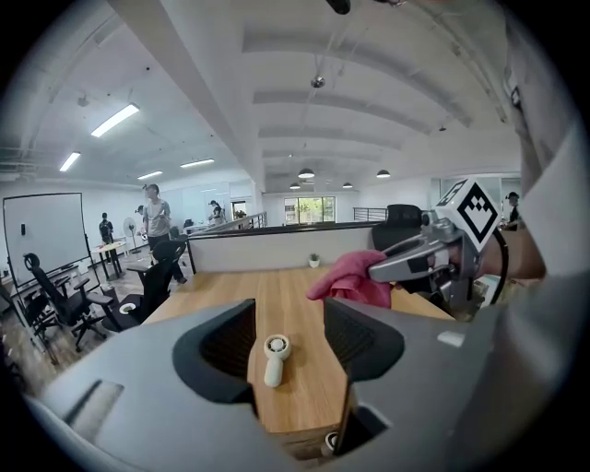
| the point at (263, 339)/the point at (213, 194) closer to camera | point at (263, 339) |
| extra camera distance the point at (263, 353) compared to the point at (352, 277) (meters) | 0.149 |
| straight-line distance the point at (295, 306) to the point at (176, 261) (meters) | 0.894 |
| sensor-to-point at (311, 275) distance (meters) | 0.801 |
